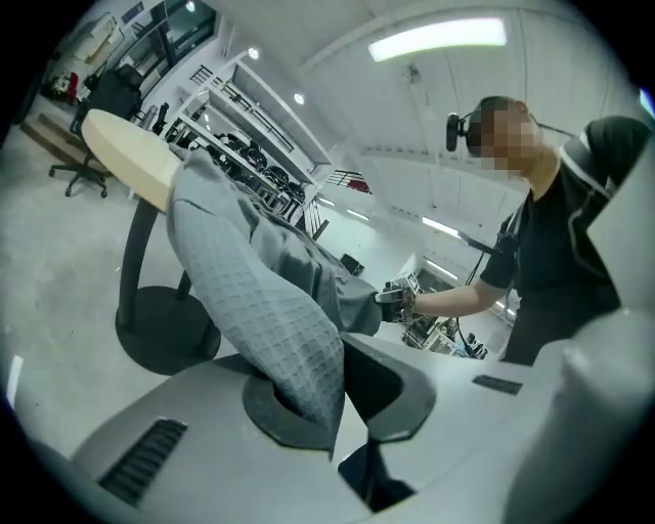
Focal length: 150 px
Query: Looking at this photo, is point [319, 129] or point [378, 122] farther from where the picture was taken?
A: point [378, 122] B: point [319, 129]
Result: B
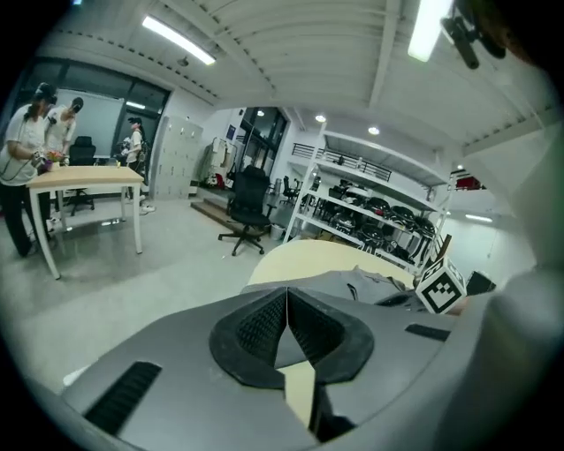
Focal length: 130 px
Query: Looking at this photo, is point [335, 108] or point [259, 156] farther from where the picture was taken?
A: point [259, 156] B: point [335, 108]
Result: A
